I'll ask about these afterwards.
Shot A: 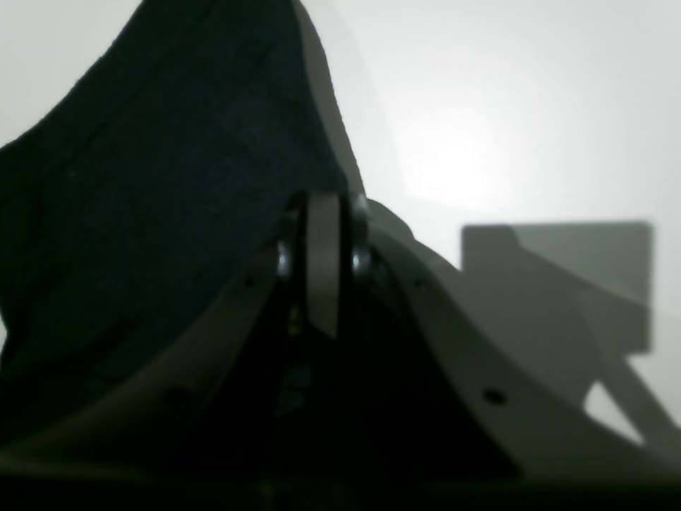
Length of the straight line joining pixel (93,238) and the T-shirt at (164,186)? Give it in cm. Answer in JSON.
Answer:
{"estimate_cm": 4.2}
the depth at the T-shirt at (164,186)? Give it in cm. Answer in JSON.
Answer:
{"estimate_cm": 15.2}
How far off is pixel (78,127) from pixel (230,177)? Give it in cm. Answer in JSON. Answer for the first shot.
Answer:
{"estimate_cm": 7.2}
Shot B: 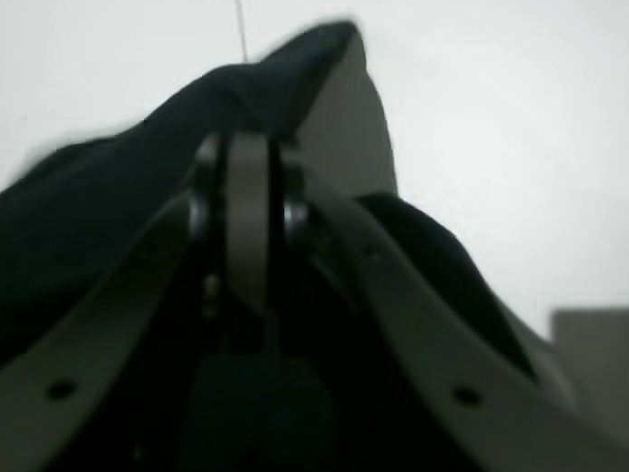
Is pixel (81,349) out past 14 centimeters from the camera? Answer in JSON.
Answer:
{"estimate": false}
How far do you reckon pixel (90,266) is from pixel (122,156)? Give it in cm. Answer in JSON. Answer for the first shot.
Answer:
{"estimate_cm": 5.0}
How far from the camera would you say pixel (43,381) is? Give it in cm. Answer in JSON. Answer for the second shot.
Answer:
{"estimate_cm": 5.7}
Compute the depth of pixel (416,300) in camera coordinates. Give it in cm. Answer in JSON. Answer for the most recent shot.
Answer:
{"estimate_cm": 7.5}
